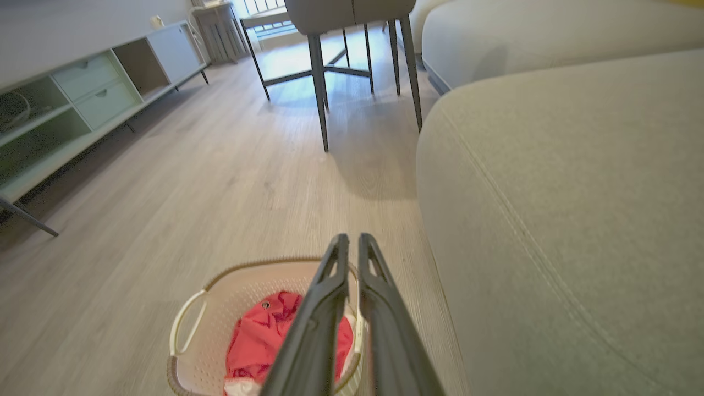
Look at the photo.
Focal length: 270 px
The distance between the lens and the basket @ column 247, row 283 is 528 millimeters.
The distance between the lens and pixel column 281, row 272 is 519 millimeters.
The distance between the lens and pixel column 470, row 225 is 309 millimeters.
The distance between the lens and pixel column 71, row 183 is 1361 millimeters.
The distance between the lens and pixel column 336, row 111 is 1393 millimeters.
